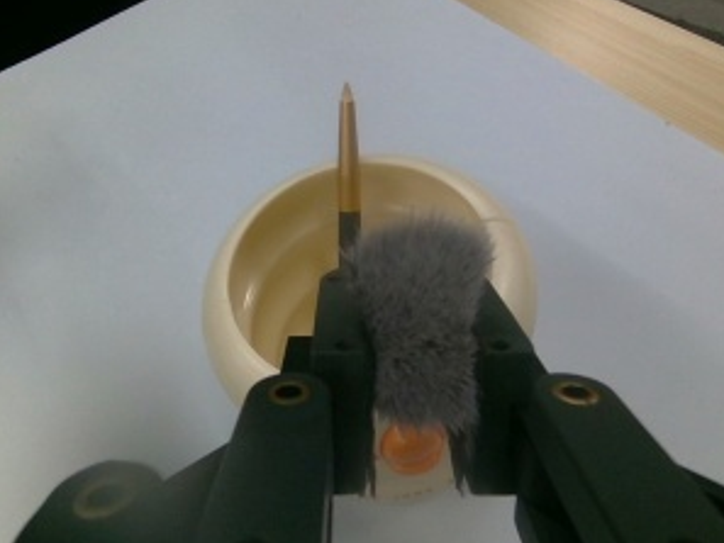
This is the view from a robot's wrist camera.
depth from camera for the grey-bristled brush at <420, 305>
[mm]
Roughly 79 mm.

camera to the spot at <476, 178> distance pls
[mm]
294 mm from the camera.

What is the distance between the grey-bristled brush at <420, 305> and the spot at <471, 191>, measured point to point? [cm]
9.4 cm

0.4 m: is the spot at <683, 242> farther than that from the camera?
nope

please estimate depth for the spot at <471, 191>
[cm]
Close to 16.4 cm.

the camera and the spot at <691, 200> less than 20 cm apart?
nope

